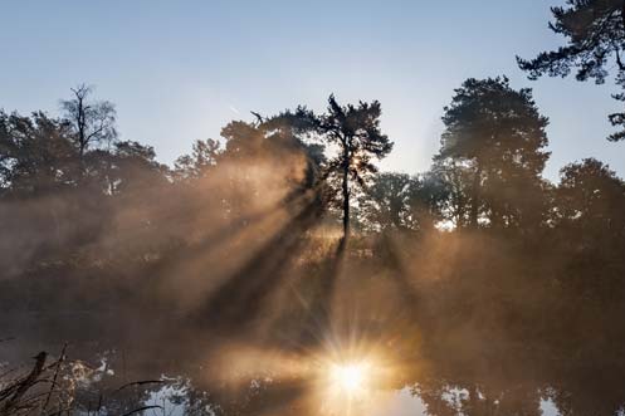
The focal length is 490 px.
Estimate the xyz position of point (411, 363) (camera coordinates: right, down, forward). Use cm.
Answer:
(281, 437, 1313)

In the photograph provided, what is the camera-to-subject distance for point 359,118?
31.3 m

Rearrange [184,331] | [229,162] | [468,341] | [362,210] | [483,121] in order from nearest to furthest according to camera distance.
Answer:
[468,341] < [184,331] < [483,121] < [229,162] < [362,210]

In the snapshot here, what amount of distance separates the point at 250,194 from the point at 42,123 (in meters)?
20.5

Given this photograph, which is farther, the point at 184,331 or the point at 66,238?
the point at 66,238

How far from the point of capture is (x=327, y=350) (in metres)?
16.1

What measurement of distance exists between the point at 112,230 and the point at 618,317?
34914 millimetres

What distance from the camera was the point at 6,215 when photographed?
43.0 m

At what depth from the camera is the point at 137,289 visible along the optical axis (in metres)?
28.4

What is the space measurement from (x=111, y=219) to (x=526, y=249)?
105ft

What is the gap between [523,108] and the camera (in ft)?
95.1

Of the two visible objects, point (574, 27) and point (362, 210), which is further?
point (362, 210)

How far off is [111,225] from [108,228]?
0.26 metres

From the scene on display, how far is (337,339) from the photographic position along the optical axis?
17.6 metres

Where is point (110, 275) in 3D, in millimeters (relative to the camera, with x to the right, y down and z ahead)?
(-10390, 3899, 29722)

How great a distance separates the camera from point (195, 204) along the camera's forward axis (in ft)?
123

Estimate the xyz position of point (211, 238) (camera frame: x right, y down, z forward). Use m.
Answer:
(-5.45, 1.96, 31.14)

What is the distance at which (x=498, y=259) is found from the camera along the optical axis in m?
16.8

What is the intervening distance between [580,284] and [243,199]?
2410 centimetres

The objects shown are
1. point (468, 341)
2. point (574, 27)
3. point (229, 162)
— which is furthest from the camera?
point (229, 162)

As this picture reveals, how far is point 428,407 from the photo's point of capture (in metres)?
8.85

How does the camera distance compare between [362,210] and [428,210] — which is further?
[362,210]

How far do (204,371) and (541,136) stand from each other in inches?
985
